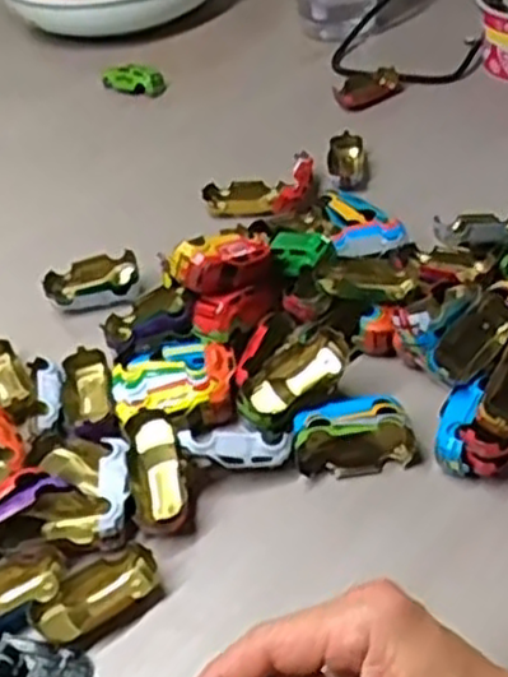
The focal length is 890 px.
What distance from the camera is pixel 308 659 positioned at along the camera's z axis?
31.2 cm

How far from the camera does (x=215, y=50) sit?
881 mm

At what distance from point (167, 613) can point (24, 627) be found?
6.8 centimetres

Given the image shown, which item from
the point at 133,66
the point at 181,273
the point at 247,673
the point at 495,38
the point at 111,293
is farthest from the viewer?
the point at 133,66

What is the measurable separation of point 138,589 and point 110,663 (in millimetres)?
41

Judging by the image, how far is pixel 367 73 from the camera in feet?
2.662

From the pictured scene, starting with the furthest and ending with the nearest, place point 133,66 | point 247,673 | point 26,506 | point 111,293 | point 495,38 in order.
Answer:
1. point 133,66
2. point 495,38
3. point 111,293
4. point 26,506
5. point 247,673

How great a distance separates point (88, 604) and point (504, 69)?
57.9 centimetres

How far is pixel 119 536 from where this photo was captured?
46.5 centimetres

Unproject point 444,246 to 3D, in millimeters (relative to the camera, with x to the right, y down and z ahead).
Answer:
(127, -61, 584)

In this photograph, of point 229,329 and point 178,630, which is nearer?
point 178,630

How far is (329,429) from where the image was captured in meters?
0.488

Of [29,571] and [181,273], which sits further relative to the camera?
[181,273]

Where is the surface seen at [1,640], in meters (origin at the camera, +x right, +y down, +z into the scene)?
(-0.119, 0.143, 0.425)

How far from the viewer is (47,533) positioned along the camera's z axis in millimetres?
480

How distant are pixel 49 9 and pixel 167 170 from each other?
259 mm

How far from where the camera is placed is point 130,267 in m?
0.628

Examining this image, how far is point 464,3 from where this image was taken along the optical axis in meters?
0.867

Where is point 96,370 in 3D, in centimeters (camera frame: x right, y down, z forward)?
(-9.9, 2.0, 56.8)

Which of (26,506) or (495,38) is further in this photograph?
(495,38)

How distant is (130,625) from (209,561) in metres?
0.052

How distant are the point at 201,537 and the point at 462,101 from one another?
1.588ft

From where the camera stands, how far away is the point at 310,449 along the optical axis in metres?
0.495
